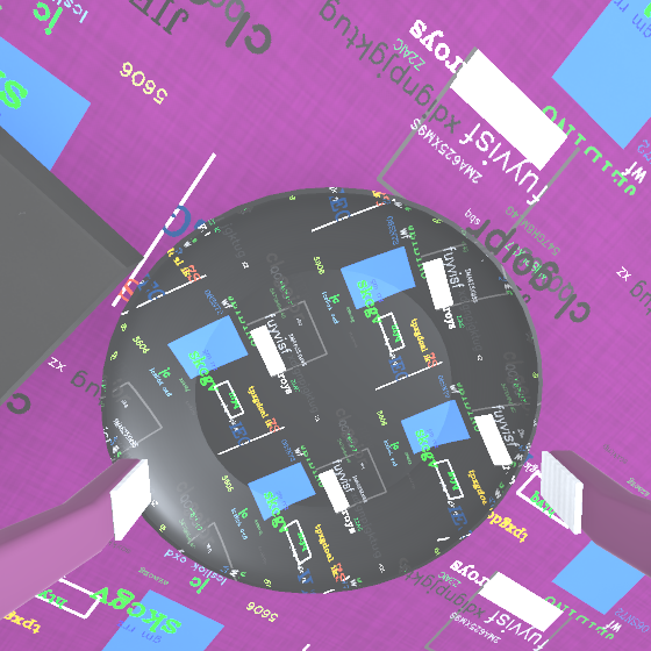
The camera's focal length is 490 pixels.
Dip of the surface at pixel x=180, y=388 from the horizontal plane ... 23 deg
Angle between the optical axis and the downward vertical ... 17 deg
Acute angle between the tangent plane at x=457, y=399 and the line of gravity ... 68 deg
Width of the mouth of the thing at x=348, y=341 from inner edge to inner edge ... 15.1 centimetres
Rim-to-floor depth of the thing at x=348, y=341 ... 1.6 centimetres
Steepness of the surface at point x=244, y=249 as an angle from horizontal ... 27 deg
